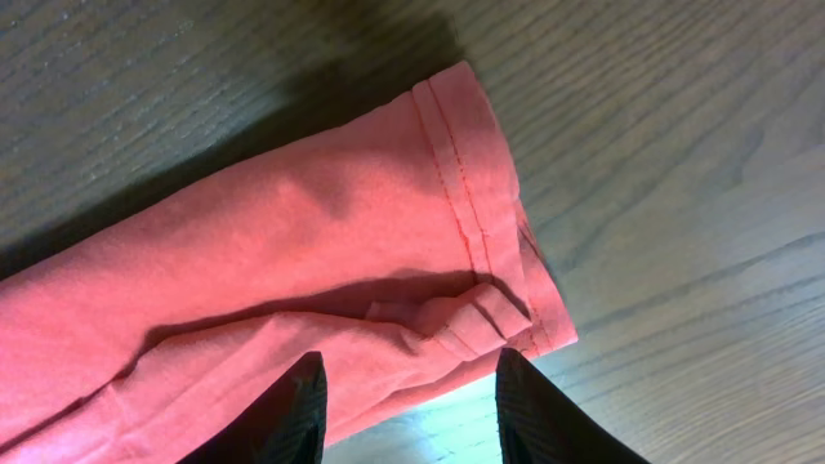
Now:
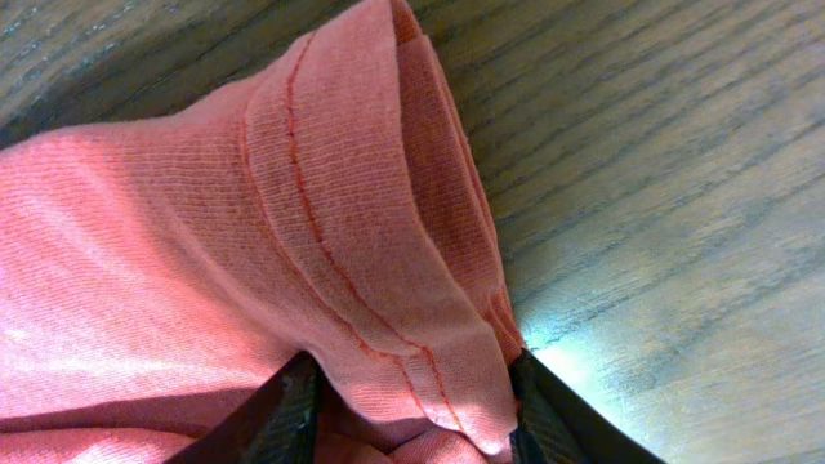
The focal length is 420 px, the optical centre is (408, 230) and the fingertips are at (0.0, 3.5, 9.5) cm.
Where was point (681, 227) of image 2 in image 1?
[582, 176]
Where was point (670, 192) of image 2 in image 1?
[575, 158]
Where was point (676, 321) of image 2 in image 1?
[583, 229]
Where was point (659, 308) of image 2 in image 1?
[573, 222]
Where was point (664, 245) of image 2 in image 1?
[574, 186]
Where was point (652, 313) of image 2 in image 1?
[570, 225]
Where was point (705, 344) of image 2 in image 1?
[599, 240]
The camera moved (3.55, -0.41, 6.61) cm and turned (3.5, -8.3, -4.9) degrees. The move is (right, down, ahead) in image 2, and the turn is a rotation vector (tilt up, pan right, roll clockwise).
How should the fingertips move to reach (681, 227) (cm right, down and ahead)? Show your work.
In image 1: (582, 176)
Lens distortion: small
Corrected for the turn = (582, 176) rotated by (-3.5, 8.3, 4.9) degrees = (660, 218)
Disparity in x = 660 - 681 = -21 px
Pixels from centre = 660 - 408 = 252 px
Depth = (focal length · move right - pixels from centre · move ahead) / disparity = (420 · 3.55 - 252 · 6.61) / (-21) = (1491 - 1665.72) / (-21) = -174.72 / (-21) = 8.3 cm
Right of the camera = (x - centre x) · depth / focal length = (681 - 408) · 8.3 / 420 = 5.4 cm
Down from the camera = (y - centre y) · depth / focal length = (227 - 230) · 8.3 / 420 = -0.1 cm
From the fingertips = (right, down, depth) - fingertips = (5.4, -0.1, 8.3) - (0.0, 3.5, 9.5) = (5.4, -3.6, -1.2) cm
Would the fingertips close on that exact spot? no
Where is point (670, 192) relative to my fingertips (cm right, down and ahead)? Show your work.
In image 1: (575, 158)
Lens distortion: small
Corrected for the turn = (575, 158) rotated by (-3.5, 8.3, 4.9) degrees = (654, 198)
Disparity in x = 654 - 670 = -16 px
Pixels from centre = 654 - 408 = 246 px
Depth = (focal length · move right - pixels from centre · move ahead) / disparity = (420 · 3.55 - 246 · 6.61) / (-16) = (1491 - 1626.06) / (-16) = -135.06 / (-16) = 8.4 cm
Right of the camera = (x - centre x) · depth / focal length = (670 - 408) · 8.4 / 420 = 5.2 cm
Down from the camera = (y - centre y) · depth / focal length = (192 - 230) · 8.4 / 420 = -0.8 cm
From the fingertips = (right, down, depth) - fingertips = (5.2, -0.8, 8.4) - (0.0, 3.5, 9.5) = (5.2, -4.3, -1.1) cm
Would the fingertips close on that exact spot? no
